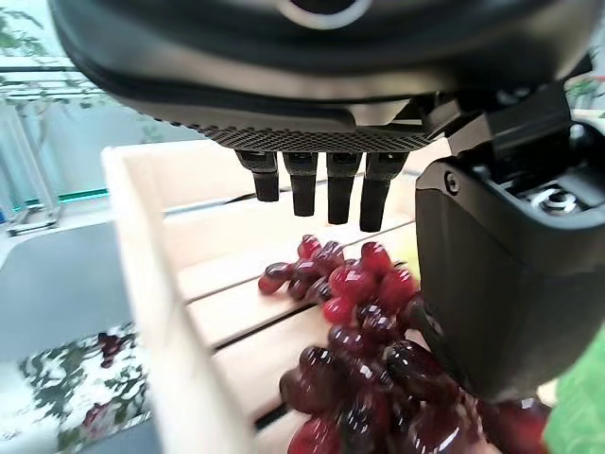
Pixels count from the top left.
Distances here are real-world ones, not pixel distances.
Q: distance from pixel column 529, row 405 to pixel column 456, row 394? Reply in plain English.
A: roughly 2.7 centimeters
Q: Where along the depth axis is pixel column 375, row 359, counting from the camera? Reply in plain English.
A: About 12.6 centimeters.
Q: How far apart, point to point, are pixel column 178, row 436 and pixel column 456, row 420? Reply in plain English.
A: I get 9.1 centimeters.
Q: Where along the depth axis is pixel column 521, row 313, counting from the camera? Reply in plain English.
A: Somewhere near 6.3 centimeters.
